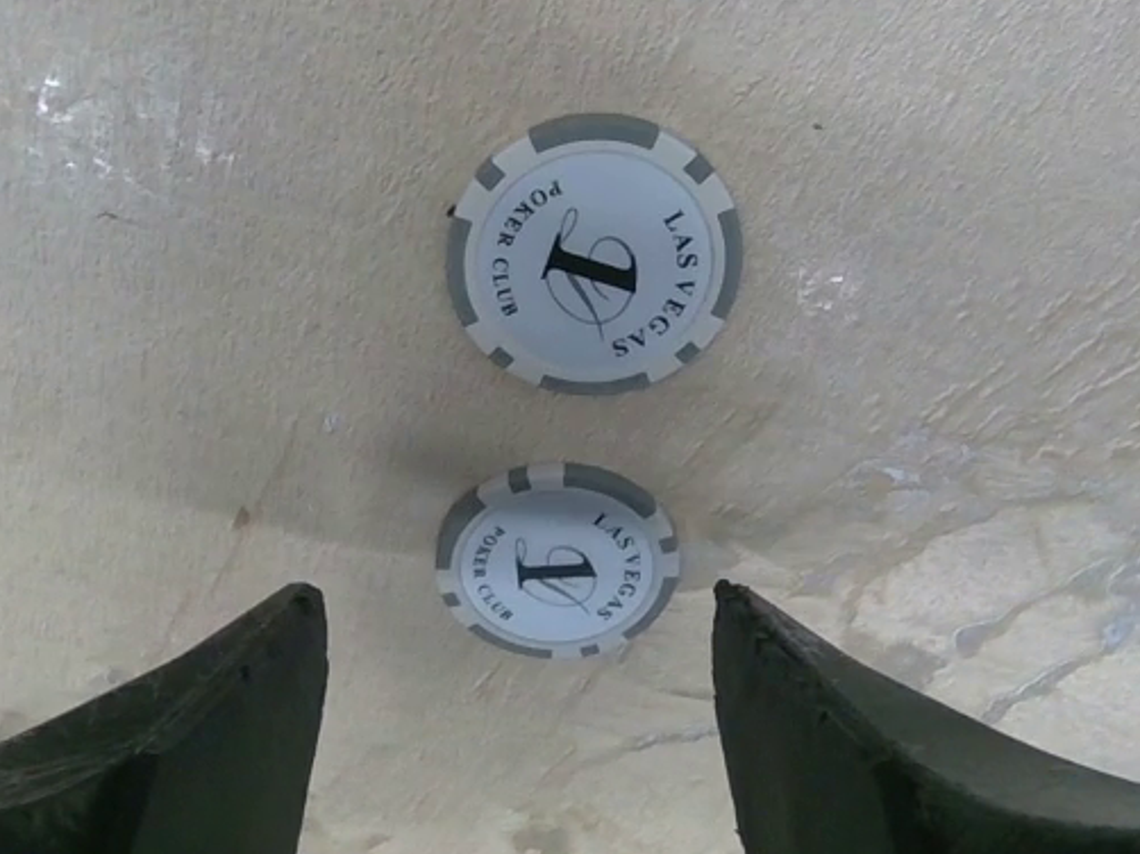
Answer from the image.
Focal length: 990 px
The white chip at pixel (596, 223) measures 4 cm across.
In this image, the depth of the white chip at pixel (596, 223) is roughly 13 cm.
